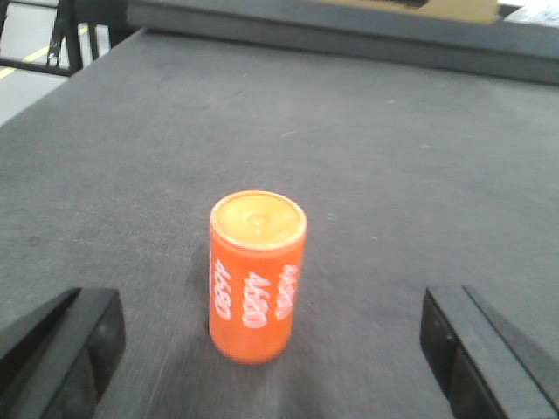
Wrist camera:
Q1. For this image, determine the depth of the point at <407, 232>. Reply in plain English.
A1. The depth at the point at <407, 232> is 341 mm.

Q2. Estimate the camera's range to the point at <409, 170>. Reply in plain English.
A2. The point at <409, 170> is at a depth of 423 mm.

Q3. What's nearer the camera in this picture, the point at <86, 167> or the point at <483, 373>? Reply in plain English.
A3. From the camera's viewpoint, the closer of the point at <86, 167> and the point at <483, 373> is the point at <483, 373>.

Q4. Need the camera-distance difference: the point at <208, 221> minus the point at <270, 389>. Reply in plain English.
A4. Behind the point at <270, 389>, at a greater camera distance, sits the point at <208, 221>, by 104 mm.

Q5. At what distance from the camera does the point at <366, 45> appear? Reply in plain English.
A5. From the viewpoint of this photo, the point at <366, 45> is 690 mm away.

